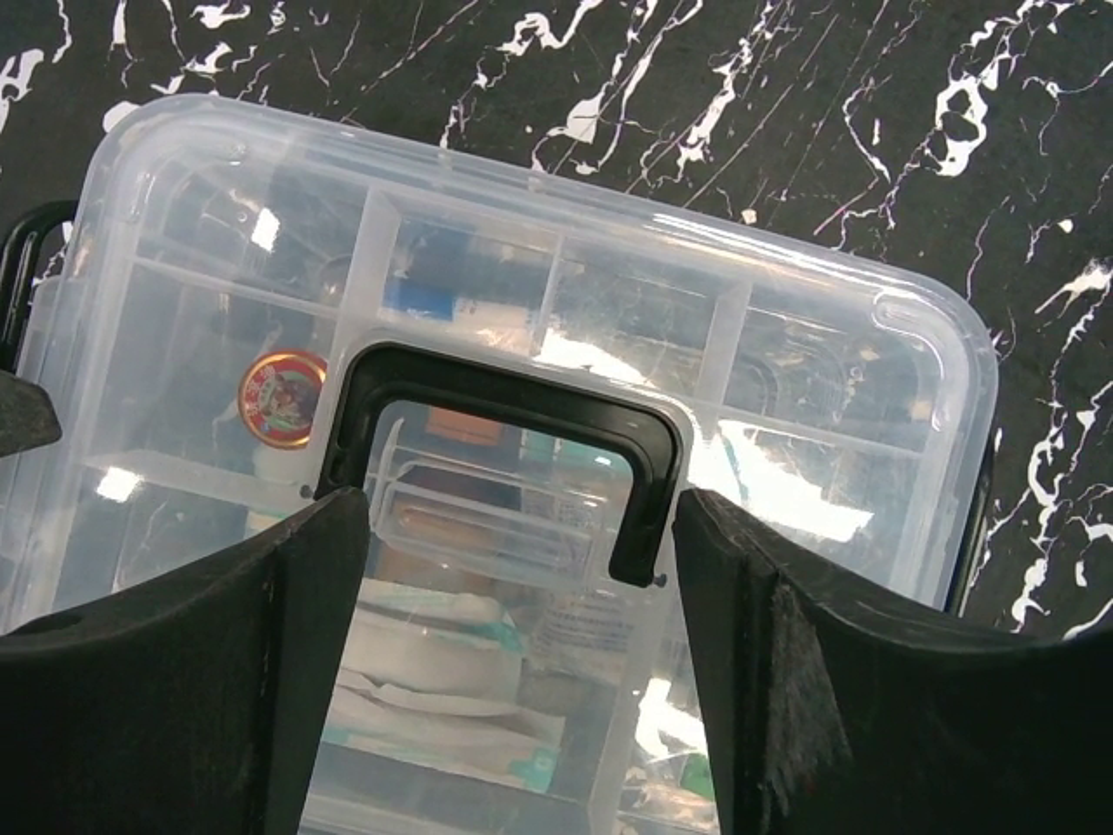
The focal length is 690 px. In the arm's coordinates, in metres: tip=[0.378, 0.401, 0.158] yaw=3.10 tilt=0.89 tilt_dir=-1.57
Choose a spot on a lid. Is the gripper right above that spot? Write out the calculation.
Lid: at (647, 348)
Where the gripper would land: (522, 498)
Gap right in the picture: about 0.028 m
Gap up in the picture: about 0.034 m
Picture right, in the arm's axes = (cos(yaw), sin(yaw)) = (cos(3.10), sin(3.10)) = (-0.999, 0.042)
Picture up, in the arm's axes = (-sin(yaw), cos(yaw)) = (-0.042, -0.999)
Move = gap right * picture right + gap up * picture up = 0.028 * (-0.999, 0.042) + 0.034 * (-0.042, -0.999) = (-0.029, -0.033) m
New position = tip + move = (0.378, 0.401) + (-0.029, -0.033) = (0.349, 0.368) m
Distance to move = sqrt((-0.029)^2 + (-0.033)^2) = 0.044 m
Lined up (within 0.02 m)? 0.044 >= 0.02, so no
